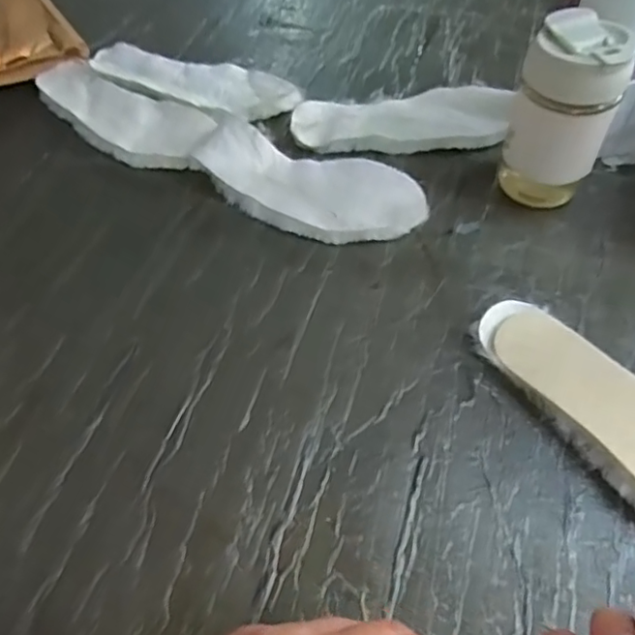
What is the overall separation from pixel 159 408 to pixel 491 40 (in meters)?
0.591

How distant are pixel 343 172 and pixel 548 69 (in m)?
0.201

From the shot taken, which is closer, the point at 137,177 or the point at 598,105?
the point at 598,105

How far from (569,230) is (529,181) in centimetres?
6.0

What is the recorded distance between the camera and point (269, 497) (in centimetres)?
41.6

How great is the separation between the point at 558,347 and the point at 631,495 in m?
0.112

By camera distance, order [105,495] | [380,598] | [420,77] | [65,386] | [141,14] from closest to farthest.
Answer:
[380,598]
[105,495]
[65,386]
[420,77]
[141,14]

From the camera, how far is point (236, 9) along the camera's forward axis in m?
0.787

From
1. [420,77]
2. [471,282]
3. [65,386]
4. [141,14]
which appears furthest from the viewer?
[141,14]

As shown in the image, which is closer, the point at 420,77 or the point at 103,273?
the point at 103,273

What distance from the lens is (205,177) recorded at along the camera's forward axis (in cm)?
59.9

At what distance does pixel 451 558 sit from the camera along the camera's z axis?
0.388m

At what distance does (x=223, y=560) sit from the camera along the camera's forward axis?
1.281 ft

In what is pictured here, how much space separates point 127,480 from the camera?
0.427m

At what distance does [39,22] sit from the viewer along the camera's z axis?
71.0 cm

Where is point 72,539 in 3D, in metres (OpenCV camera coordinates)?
(-0.165, 0.149, 0.401)

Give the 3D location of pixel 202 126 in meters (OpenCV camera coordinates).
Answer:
(-0.123, -0.205, 0.638)

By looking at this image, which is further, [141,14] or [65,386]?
[141,14]

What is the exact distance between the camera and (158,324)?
1.676ft

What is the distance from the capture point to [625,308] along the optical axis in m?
0.500

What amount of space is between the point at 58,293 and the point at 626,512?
1.583 ft

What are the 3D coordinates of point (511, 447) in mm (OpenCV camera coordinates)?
(141, 95, 434)

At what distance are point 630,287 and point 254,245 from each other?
33.4 cm
